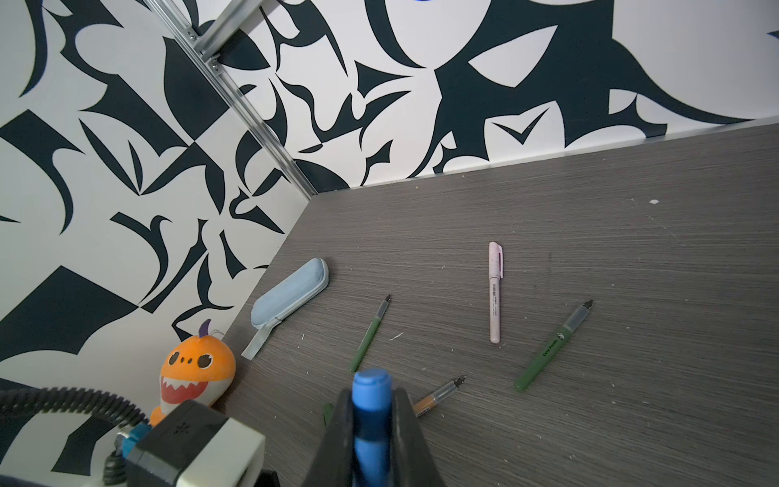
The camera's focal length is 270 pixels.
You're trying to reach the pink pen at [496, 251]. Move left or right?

Right

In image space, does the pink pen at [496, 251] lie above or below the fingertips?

Above

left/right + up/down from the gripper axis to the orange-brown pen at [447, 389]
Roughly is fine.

8 cm to the right and 19 cm down

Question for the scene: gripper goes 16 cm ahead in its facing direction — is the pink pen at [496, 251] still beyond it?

Yes

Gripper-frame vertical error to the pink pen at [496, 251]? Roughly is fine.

9 cm down

